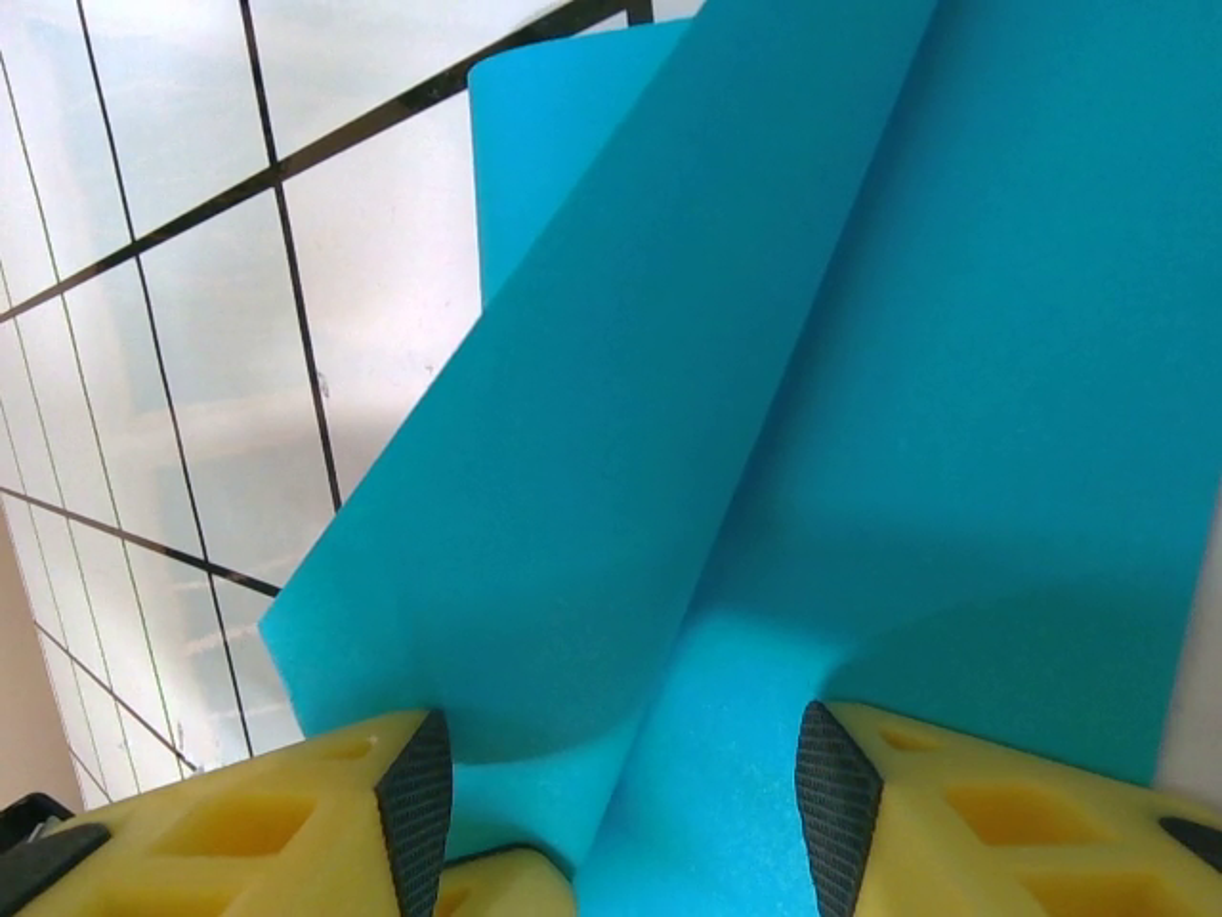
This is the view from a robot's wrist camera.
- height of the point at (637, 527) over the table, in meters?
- It's 0.016 meters up.
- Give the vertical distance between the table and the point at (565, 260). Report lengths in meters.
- Its height is 0.022 meters.
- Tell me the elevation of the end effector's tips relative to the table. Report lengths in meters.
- The tips are 0.017 meters up.
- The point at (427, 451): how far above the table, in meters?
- It's 0.032 meters up.
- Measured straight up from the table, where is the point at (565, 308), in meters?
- It's 0.023 meters up.
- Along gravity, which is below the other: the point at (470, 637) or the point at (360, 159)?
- The point at (360, 159) is lower.
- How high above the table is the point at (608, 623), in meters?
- Its height is 0.017 meters.
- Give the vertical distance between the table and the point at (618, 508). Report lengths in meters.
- Its height is 0.018 meters.
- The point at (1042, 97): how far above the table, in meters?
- It's 0.000 meters up.
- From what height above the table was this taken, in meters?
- The camera is at 0.076 meters.
